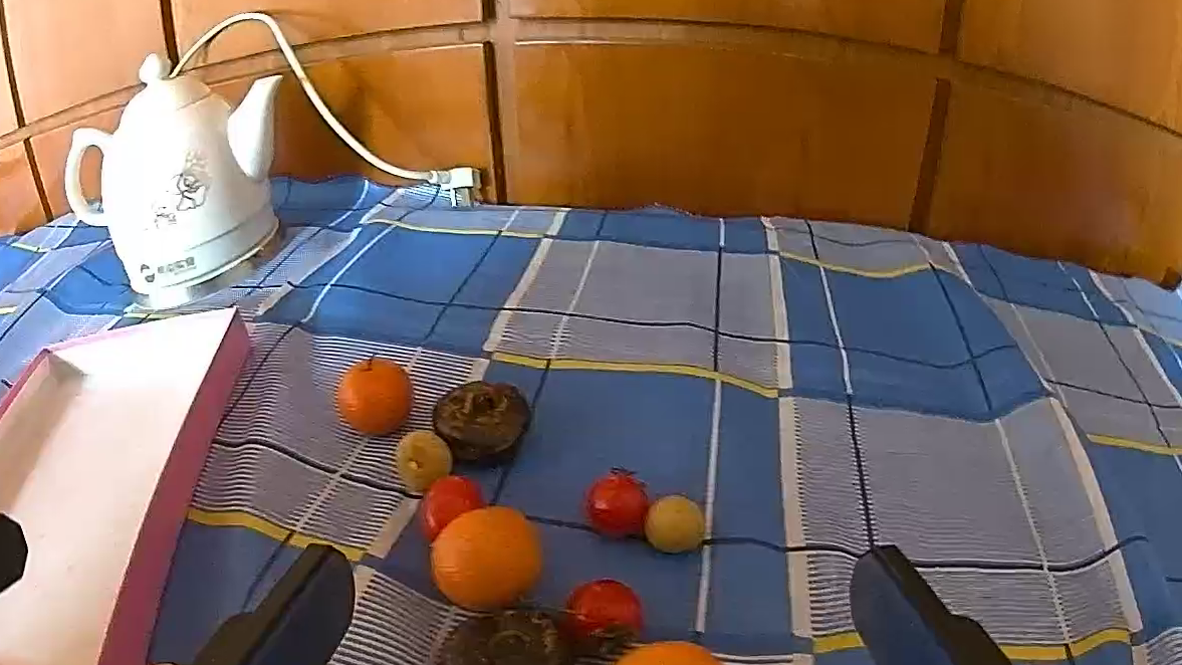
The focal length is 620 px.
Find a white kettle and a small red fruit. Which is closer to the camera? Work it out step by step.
White kettle: pixel (187, 202), depth ≈ 37.8 cm
Small red fruit: pixel (616, 501), depth ≈ 25.0 cm
Compare the depths: 25.0 < 37.8
Closer to the camera: small red fruit
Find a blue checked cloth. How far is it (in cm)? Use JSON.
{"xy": [840, 348], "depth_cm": 36.3}
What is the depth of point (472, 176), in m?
0.525
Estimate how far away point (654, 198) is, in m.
0.541
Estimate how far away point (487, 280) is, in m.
0.425
